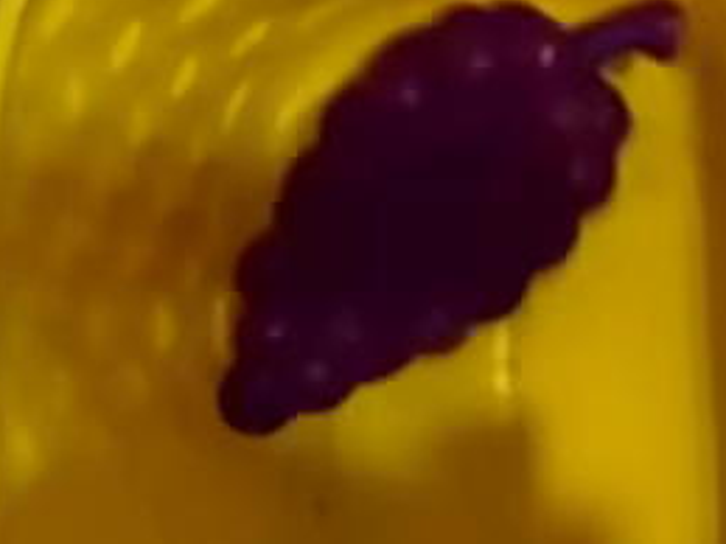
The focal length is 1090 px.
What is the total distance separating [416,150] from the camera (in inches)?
9.45

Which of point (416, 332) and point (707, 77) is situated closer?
point (416, 332)

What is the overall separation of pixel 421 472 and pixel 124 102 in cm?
12.1

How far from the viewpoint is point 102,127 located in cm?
24.1

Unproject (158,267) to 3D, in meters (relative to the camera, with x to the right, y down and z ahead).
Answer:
(-0.050, -0.001, 0.260)

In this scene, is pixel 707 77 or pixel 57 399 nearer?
pixel 57 399

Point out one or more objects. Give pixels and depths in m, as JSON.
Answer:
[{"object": "yellow basket", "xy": [57, 349], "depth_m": 0.224}]

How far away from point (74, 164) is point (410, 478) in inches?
4.70

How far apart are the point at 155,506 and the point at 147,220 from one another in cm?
6.7

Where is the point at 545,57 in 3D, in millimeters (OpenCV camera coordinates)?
(40, -48, 236)

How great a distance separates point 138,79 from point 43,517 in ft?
0.335

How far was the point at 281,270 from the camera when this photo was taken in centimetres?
24.6

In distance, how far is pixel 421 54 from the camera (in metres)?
0.242

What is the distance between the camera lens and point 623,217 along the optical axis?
27.7 centimetres

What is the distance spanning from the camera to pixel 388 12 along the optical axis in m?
0.289

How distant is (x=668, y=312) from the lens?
0.271 m

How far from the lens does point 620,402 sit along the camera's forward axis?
27.1 centimetres

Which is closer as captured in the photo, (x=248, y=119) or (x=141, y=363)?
(x=141, y=363)
